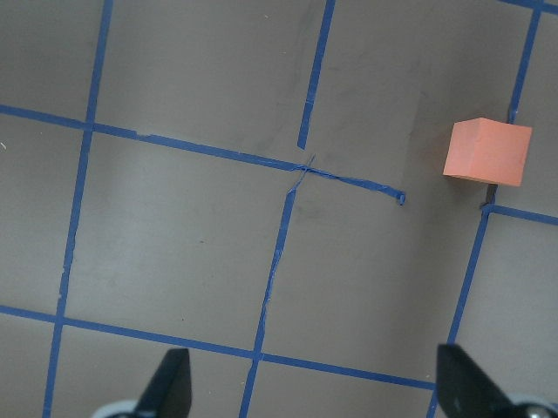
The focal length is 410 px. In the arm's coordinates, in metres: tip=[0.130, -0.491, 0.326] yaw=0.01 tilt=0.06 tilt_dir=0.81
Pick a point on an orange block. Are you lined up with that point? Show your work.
Orange block: pixel (486, 152)
Where the gripper would land: (282, 241)
Gap right in the picture: about 0.216 m
Gap up in the picture: about 0.098 m
Picture right, in the arm's axes = (cos(yaw), sin(yaw)) = (cos(0.01), sin(0.01)) = (1.000, 0.010)
Picture up, in the arm's axes = (-sin(yaw), cos(yaw)) = (-0.010, 1.000)
Move = gap right * picture right + gap up * picture up = 0.216 * (1.000, 0.010) + 0.098 * (-0.010, 1.000) = (0.215, 0.100) m
New position = tip + move = (0.130, -0.491) + (0.215, 0.100) = (0.345, -0.391) m
Length of the move = sqrt(0.215^2 + 0.100^2) = 0.237 m
Lined up (within 0.02 m)? 0.237 >= 0.02, so no
